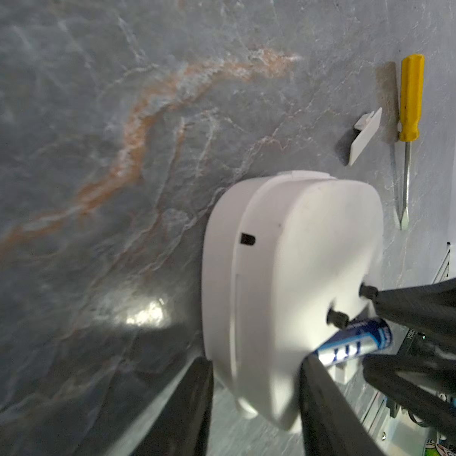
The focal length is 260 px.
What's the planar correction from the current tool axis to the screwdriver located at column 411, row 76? Translate 0.136 m right and 0.095 m up.
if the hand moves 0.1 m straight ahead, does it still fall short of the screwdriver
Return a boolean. True
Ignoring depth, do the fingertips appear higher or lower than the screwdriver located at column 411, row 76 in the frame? In the frame, the fingertips appear lower than the screwdriver located at column 411, row 76.
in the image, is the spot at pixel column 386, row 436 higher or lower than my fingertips The spot at pixel column 386, row 436 is lower in the image.
